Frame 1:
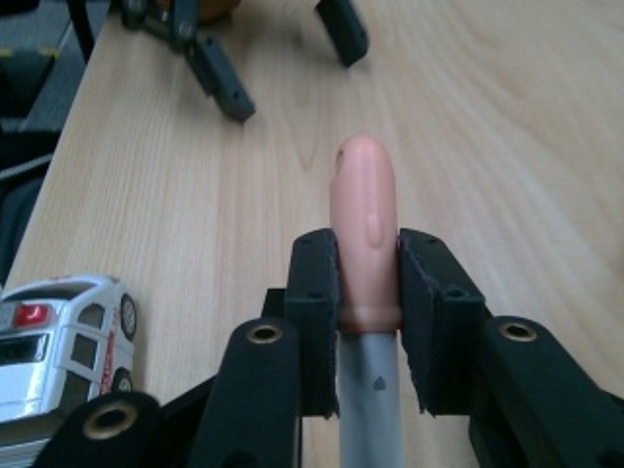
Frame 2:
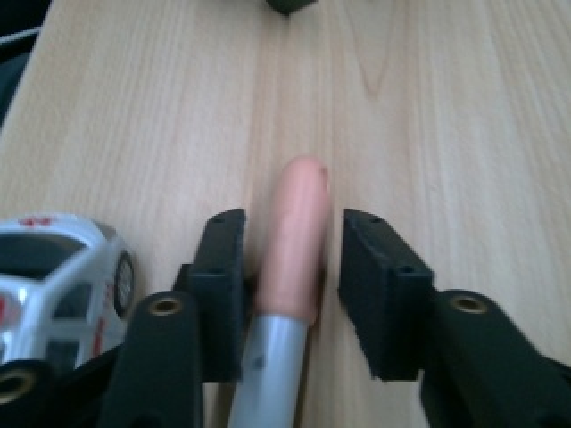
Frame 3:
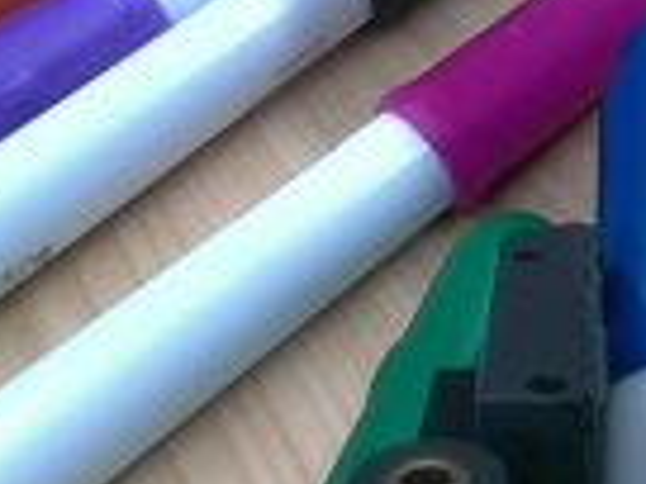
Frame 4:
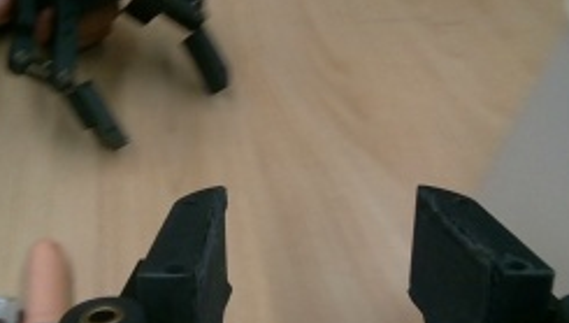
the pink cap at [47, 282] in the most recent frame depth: 215 mm
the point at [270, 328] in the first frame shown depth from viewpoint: 71 mm
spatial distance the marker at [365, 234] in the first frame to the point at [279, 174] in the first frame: 115 mm
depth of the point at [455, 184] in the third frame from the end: 128 mm
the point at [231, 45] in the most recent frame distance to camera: 379 mm
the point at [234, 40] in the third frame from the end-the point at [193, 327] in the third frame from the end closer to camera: The point at [193, 327] in the third frame from the end
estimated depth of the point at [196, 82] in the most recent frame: 345 mm
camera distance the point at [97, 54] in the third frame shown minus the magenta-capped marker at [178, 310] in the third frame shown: 24 mm
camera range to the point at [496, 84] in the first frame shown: 246 mm
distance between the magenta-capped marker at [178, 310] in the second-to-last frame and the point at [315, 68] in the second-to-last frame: 49 mm
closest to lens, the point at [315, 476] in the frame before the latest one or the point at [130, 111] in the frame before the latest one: The point at [315, 476] in the frame before the latest one
